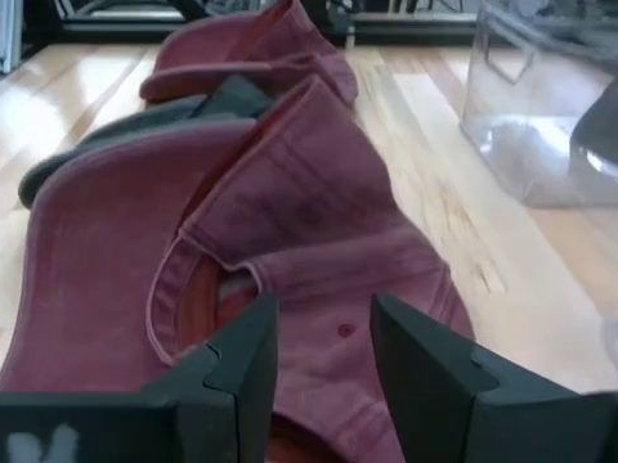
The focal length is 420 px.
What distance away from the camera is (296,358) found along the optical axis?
188 mm

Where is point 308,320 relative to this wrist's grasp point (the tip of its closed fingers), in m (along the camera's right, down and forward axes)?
(-0.005, 0.025, 0.098)

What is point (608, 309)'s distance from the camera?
237 millimetres

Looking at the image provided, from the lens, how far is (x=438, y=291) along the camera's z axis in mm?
211

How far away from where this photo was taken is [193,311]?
0.193 m

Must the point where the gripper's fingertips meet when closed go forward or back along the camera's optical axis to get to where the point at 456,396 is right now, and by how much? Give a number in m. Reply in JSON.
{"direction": "back", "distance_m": 0.045}

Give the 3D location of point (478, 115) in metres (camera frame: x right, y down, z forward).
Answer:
(0.147, -0.101, 0.370)

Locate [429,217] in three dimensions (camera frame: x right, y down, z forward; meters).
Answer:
(0.082, -0.009, 0.293)

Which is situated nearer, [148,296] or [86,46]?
[148,296]

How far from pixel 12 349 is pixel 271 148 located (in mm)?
144

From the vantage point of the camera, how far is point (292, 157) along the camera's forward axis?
7.61 inches

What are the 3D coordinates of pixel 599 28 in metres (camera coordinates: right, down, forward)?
(0.192, -0.134, 0.285)

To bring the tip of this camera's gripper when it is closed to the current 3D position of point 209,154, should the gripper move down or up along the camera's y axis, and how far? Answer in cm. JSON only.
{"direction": "up", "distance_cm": 5.6}

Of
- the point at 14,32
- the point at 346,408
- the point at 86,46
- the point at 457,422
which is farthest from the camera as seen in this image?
the point at 86,46

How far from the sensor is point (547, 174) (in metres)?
0.303

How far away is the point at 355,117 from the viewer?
411 mm

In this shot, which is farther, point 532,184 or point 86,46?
point 86,46

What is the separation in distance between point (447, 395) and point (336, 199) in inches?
5.97

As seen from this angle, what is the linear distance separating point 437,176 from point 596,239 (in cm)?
11.3

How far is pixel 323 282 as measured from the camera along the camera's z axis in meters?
0.212

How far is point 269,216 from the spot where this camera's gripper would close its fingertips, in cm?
10.0

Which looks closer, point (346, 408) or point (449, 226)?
point (346, 408)

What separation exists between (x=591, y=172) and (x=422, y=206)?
4.52 inches

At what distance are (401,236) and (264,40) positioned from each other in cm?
32.2

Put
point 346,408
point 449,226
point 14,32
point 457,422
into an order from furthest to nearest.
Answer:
point 14,32 > point 449,226 > point 346,408 > point 457,422

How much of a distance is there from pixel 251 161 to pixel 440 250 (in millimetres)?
141

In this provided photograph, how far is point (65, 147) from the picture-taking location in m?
0.346
